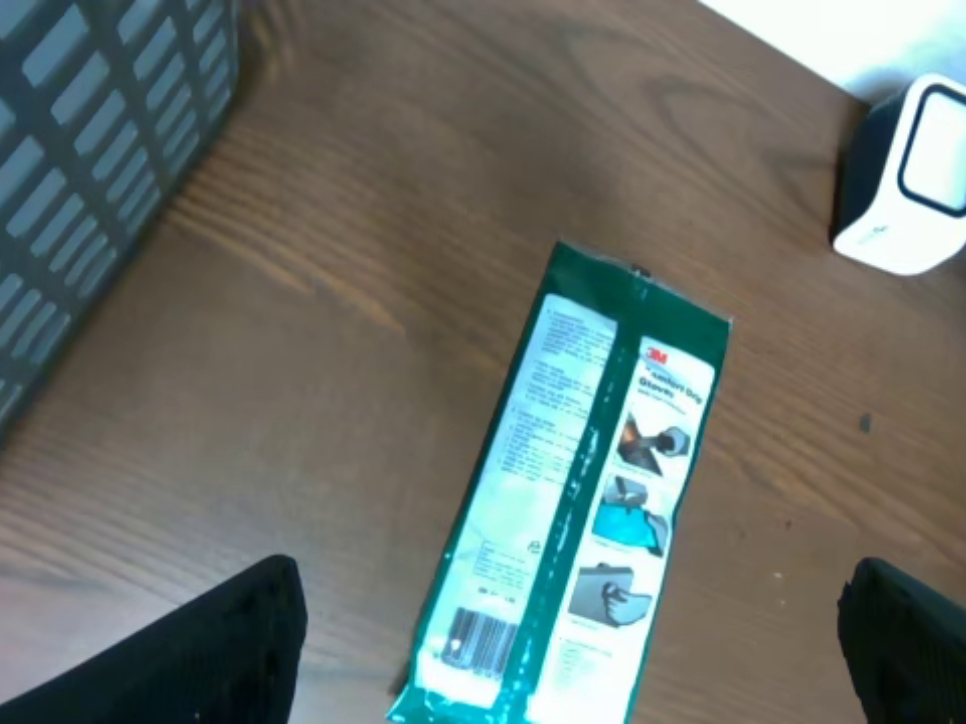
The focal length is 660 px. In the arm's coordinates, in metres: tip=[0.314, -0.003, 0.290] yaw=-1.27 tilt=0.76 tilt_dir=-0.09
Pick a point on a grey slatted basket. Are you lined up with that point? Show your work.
Grey slatted basket: pixel (77, 87)
Where the gripper would land if lowered vertically: (384, 536)
Offset right in the picture ≈ -0.121 m
Offset up in the picture ≈ 0.143 m
Picture right, in the arm's axes = (cos(yaw), sin(yaw)) = (cos(-1.27), sin(-1.27)) = (0.296, -0.955)
Picture up, in the arm's axes = (-sin(yaw), cos(yaw)) = (0.955, 0.296)
Move = offset right × picture right + offset up × picture up = -0.121 × (0.296, -0.955) + 0.143 × (0.955, 0.296) = (0.101, 0.158) m
Target = tip + move = (0.314, -0.003) + (0.101, 0.158) = (0.415, 0.155) m
Distance to move = √(0.101² + 0.158²) = 0.188 m
Lined up (within 0.02 m)? 0.188 ≥ 0.02, so no
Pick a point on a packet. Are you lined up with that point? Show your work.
Packet: pixel (538, 614)
Where the gripper would land if lowered vertically: (384, 536)
Offset right in the picture ≈ 0.087 m
Offset up in the picture ≈ -0.043 m
Picture right, in the arm's axes = (cos(yaw), sin(yaw)) = (cos(-1.27), sin(-1.27)) = (0.296, -0.955)
Picture up, in the arm's axes = (-sin(yaw), cos(yaw)) = (0.955, 0.296)
Move = offset right × picture right + offset up × picture up = 0.087 × (0.296, -0.955) + (-0.043) × (0.955, 0.296) = (-0.015, -0.096) m
Target = tip + move = (0.314, -0.003) + (-0.015, -0.096) = (0.299, -0.099) m
Distance to move = √((-0.015)² + (-0.096)²) = 0.097 m
Lined up (within 0.02 m)? 0.097 ≥ 0.02, so no
